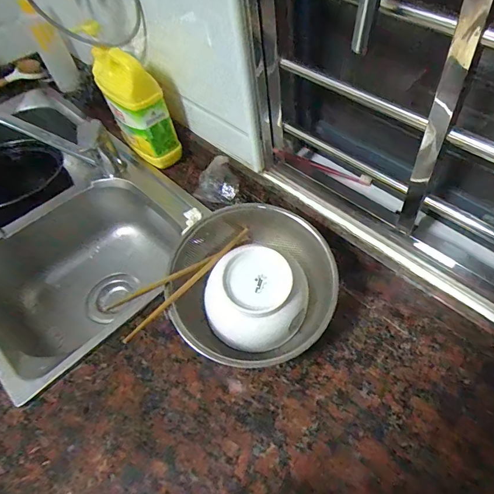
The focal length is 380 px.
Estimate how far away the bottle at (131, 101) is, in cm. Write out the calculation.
Endpoints: (105, 48), (168, 167)
Actual span ~ 25.2 cm
Apparent span = sqrt((168 - 105)**2 + (167 - 48)**2) = 135 px
Distance = focal length * actual span / apparent span = 380 * 25.2 / 135 = 70.9 cm
